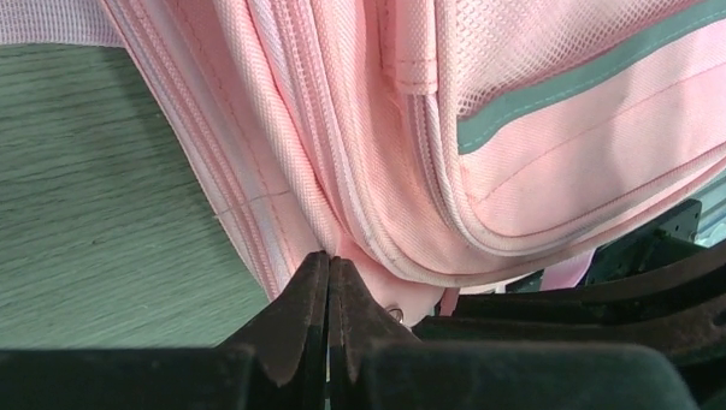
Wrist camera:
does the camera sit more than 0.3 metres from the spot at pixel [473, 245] no
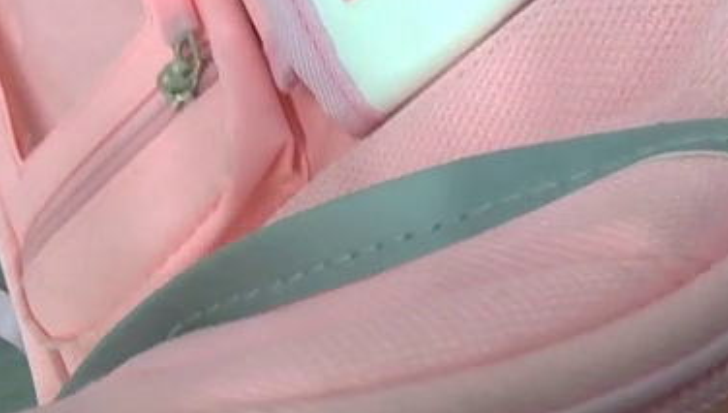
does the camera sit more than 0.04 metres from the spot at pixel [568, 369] yes
